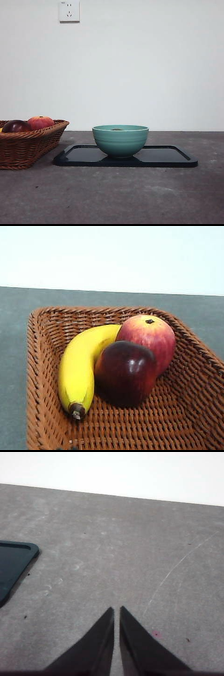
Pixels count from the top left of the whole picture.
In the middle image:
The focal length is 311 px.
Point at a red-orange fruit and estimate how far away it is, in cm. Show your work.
Pixel: (150, 335)
Edge pixels: (128, 319), (172, 358)
Span in the image = sqrt((172 - 128)^2 + (358 - 319)^2) = 59 px
Real span ≈ 6.6 cm
Distance from the camera = focal length * real span / span in the image = 311 * 6.6 / 59 = 34.8 cm
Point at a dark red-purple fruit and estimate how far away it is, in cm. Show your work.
Pixel: (127, 371)
Edge pixels: (110, 403), (139, 345)
Span in the image = sqrt((139 - 110)^2 + (403 - 345)^2) = 65 px
Real span ≈ 6.5 cm
Distance from the camera = focal length * real span / span in the image = 311 * 6.5 / 65 = 31.1 cm
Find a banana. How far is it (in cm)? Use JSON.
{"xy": [78, 365], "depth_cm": 31.9}
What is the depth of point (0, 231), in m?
0.626
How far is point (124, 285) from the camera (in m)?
0.702
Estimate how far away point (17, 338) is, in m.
0.482
